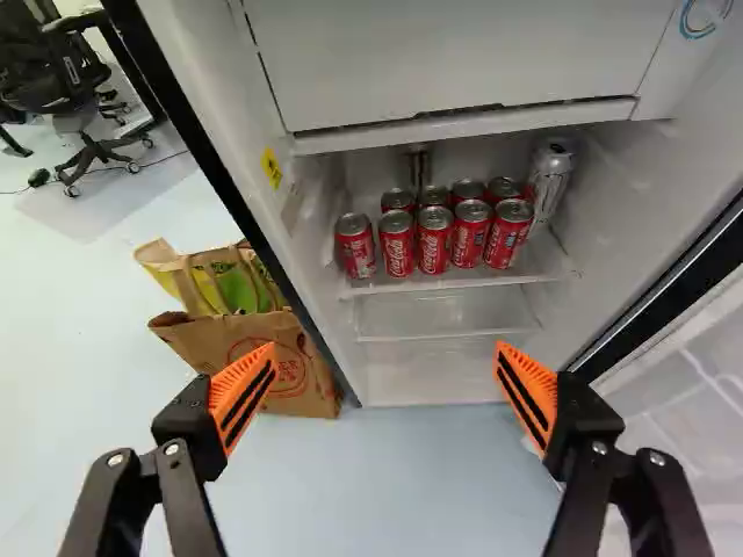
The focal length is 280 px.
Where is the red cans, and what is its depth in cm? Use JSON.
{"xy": [433, 240], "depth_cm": 41.1}
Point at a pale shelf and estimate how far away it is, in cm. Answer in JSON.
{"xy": [463, 280], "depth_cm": 45.6}
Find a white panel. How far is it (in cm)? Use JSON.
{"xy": [453, 59], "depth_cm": 22.6}
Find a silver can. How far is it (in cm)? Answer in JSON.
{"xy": [550, 178], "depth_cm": 40.9}
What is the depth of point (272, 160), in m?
0.258
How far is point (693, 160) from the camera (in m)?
0.251
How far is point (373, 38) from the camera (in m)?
0.213
